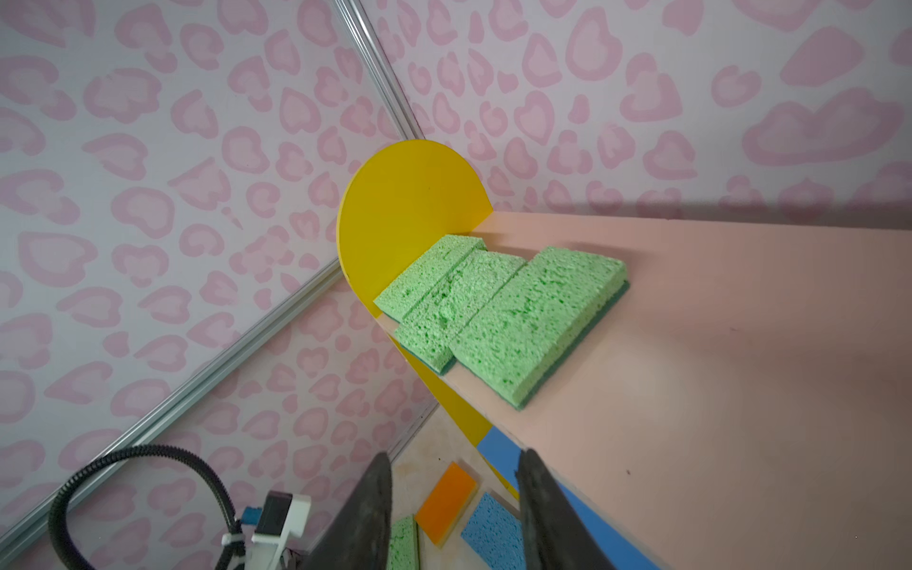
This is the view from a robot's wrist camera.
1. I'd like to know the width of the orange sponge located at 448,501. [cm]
Roughly 6.8 centimetres.
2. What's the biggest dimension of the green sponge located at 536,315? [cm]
Estimated 11.7 centimetres.
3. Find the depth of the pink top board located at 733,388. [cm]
14.9 centimetres.
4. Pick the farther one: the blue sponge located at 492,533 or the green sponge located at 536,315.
My answer is the blue sponge.
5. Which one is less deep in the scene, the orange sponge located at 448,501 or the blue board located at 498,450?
It looks like the blue board is nearer.
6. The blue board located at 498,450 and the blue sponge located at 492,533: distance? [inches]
Estimated: 6.0 inches.
